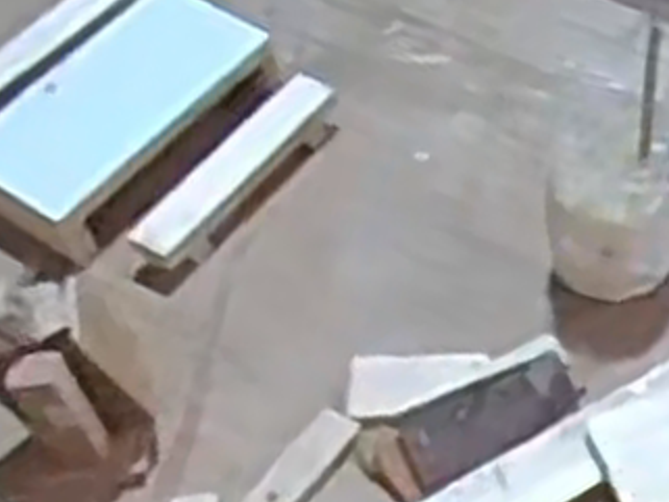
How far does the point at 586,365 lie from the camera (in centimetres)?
80.4

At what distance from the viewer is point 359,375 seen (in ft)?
2.711

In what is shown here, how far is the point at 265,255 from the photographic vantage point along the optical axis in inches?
33.84

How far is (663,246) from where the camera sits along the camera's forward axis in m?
0.822

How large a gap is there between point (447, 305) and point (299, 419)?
0.346 feet

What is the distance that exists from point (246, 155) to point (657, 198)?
253 millimetres

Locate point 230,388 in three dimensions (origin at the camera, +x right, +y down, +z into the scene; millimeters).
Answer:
(-50, 68, 814)

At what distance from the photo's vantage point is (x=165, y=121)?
36.43 inches

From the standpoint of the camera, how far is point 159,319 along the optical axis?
0.869 metres

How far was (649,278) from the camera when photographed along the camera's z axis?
0.816m

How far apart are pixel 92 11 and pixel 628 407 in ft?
1.403

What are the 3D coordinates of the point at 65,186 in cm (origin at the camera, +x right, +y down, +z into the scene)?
(-14.2, -3.4, 89.9)

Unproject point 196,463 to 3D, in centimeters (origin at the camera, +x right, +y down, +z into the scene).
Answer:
(-6.5, 10.3, 79.6)

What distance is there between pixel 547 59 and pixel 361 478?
1.016ft

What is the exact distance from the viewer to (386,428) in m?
0.784

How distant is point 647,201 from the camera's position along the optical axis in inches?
30.14
